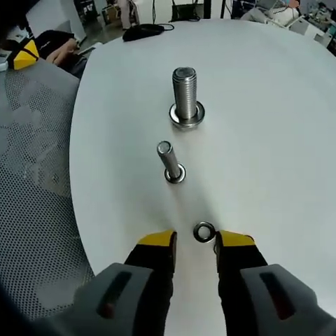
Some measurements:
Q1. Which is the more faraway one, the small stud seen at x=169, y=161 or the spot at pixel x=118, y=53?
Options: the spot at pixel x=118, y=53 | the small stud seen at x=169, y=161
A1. the spot at pixel x=118, y=53

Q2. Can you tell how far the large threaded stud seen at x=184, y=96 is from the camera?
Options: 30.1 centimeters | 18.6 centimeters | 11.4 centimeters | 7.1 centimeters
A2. 11.4 centimeters

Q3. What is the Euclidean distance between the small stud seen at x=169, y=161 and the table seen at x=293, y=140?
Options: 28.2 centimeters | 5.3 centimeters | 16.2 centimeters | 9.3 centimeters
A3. 16.2 centimeters

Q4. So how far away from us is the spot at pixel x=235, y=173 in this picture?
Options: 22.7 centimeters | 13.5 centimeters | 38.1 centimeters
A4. 13.5 centimeters

